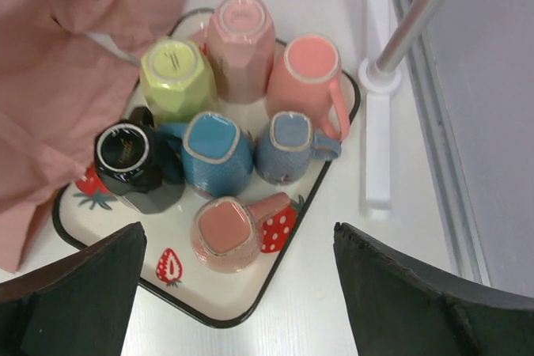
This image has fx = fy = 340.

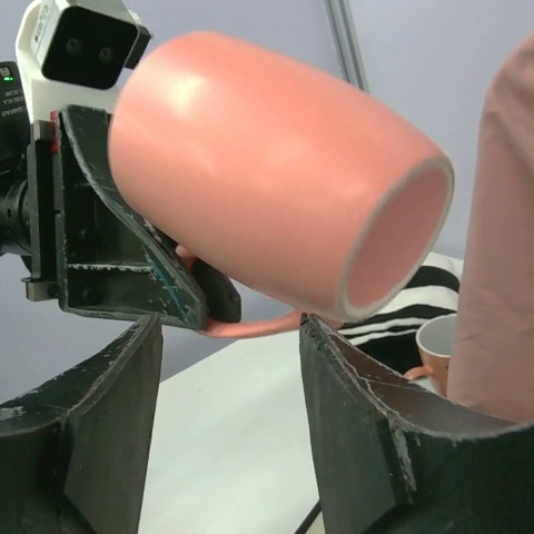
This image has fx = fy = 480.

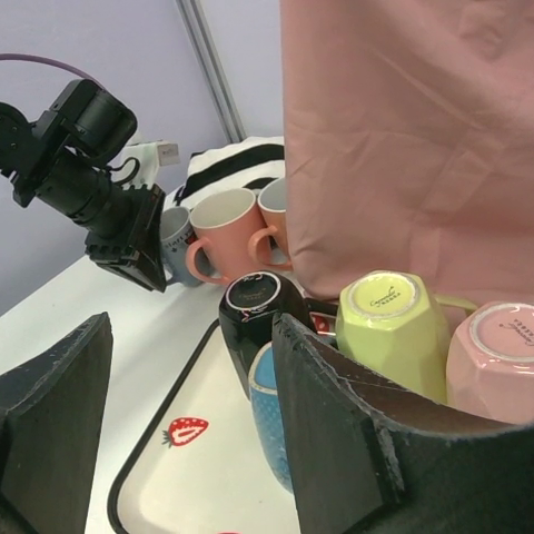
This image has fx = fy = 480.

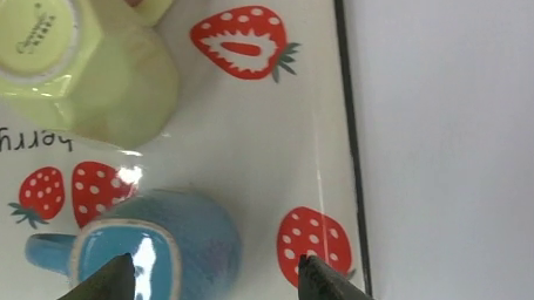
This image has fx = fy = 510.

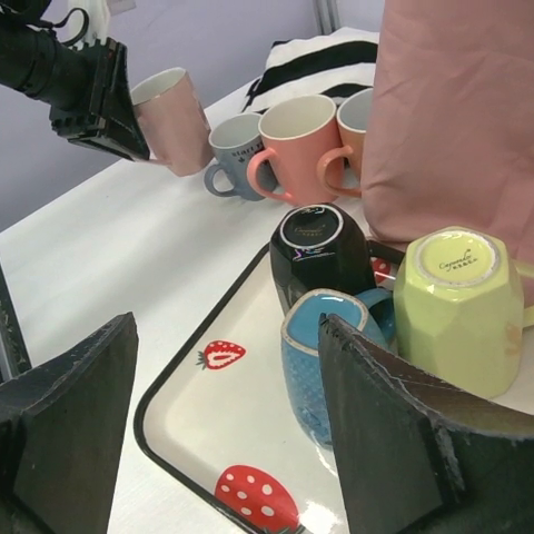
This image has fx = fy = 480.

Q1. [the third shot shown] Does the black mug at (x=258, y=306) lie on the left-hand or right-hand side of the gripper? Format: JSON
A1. {"estimate": "right"}

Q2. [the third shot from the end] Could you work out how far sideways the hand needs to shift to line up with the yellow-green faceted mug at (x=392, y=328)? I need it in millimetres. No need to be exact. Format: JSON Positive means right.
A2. {"right_mm": 130}

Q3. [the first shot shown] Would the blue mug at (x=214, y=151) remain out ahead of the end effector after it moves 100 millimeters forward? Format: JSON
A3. {"estimate": true}

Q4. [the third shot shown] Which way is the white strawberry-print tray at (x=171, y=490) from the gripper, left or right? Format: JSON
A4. {"estimate": "left"}

